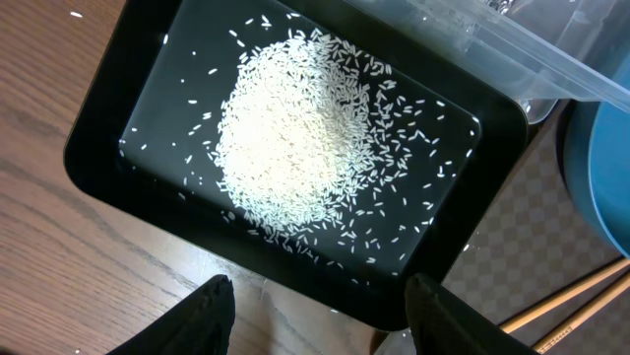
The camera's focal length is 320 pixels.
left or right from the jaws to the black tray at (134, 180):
Left
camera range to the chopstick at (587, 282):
0.281m
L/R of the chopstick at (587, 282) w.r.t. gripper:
Right
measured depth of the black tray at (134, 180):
0.247m
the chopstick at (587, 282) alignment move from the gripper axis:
Right 0.240m / down 0.135m
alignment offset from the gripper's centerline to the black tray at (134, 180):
Left 0.142m / down 0.039m
